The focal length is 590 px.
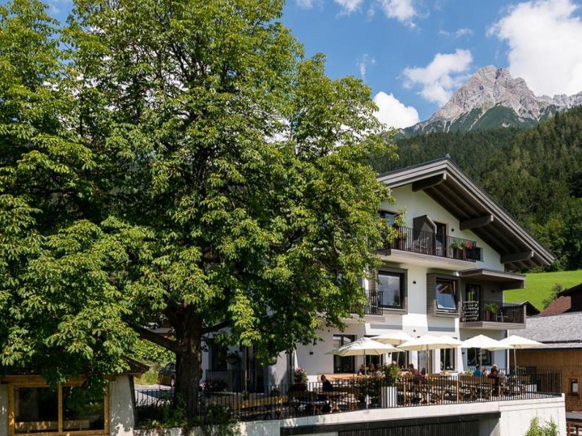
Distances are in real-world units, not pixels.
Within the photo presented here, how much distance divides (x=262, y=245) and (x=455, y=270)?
55.9ft

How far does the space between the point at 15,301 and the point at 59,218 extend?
3.13m

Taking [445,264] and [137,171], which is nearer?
[137,171]

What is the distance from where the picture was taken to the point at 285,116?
16.1 m

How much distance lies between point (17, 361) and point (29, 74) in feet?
20.9

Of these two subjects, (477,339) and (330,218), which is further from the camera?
(477,339)

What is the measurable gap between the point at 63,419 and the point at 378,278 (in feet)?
48.6

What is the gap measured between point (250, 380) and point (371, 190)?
11469 mm

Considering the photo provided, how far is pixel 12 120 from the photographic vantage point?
44.1 ft

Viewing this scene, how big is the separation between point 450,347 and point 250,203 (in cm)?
1461

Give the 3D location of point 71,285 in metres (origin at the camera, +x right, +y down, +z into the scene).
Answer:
(-4.26, 1.33, 11.82)

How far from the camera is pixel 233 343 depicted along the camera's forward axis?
15.2m

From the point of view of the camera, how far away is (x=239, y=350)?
25503 millimetres

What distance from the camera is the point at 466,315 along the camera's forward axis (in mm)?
28980

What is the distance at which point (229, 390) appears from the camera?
2434 cm

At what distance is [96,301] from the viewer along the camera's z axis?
12117 millimetres

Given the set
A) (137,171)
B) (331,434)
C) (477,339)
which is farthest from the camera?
(477,339)

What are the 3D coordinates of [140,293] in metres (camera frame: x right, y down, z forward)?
(-3.40, 1.73, 13.58)

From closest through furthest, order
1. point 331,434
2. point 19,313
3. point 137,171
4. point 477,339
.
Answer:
point 19,313
point 137,171
point 331,434
point 477,339

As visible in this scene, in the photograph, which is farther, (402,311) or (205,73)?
(402,311)

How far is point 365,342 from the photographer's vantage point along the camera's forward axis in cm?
2084

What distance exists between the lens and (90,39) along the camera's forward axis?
47.8 feet

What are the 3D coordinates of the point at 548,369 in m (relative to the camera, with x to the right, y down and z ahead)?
(13.93, 8.21, 30.62)
